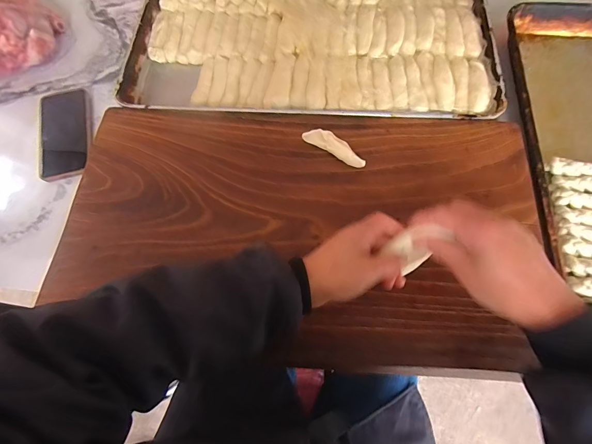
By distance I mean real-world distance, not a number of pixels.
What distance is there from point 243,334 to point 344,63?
0.447 metres

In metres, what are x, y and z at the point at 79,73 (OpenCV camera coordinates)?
(-0.393, -0.271, 0.579)

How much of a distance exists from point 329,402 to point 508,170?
44.7 cm

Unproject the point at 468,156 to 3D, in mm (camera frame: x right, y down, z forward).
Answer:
(237, -90, 438)

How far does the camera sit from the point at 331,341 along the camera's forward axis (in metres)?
0.358

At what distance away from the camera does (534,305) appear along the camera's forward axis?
24.0 centimetres

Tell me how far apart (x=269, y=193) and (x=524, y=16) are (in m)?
0.552

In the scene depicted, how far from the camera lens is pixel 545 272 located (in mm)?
245

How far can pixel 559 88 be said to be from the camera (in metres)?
0.534

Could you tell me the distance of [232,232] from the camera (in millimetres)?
413

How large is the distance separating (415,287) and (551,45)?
536 millimetres

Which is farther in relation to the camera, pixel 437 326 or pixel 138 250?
pixel 138 250

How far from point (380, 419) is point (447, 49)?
603 millimetres

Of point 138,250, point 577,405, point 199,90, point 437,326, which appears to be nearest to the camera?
point 577,405

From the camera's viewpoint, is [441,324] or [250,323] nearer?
[250,323]

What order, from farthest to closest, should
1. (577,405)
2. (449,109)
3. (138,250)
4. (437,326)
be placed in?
(449,109) → (138,250) → (437,326) → (577,405)

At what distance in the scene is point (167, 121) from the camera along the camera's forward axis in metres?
0.476

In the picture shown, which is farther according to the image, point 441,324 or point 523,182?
point 523,182

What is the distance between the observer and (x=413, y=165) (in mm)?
436

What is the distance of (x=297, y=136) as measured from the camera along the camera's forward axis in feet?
1.502

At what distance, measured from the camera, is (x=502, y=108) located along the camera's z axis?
18.61 inches

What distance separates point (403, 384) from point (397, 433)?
0.078 meters

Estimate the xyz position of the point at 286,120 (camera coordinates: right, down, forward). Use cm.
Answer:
(-1.4, -15.3, 47.8)
